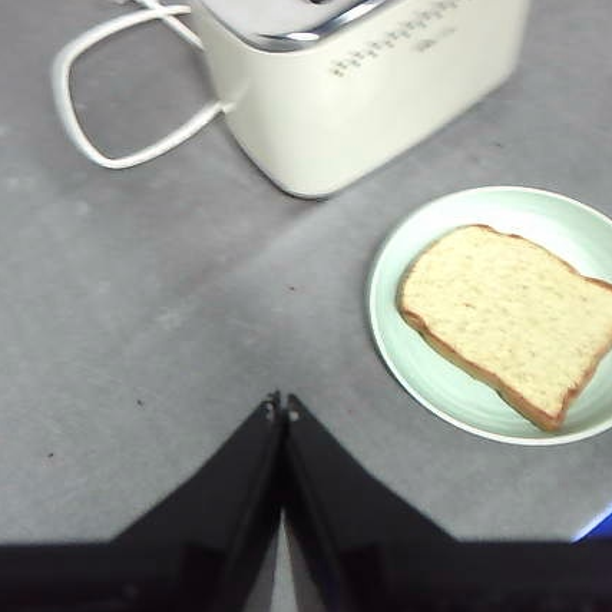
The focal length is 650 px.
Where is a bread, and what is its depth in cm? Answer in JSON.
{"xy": [495, 301], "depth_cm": 47.6}
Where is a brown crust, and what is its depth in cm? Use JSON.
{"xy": [533, 413], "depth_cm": 43.0}
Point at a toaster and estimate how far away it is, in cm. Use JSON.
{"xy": [348, 46], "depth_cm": 41.1}
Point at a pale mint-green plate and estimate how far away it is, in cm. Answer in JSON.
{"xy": [559, 222], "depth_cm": 49.9}
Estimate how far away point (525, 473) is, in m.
0.432
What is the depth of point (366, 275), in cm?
51.6
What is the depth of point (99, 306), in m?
0.541
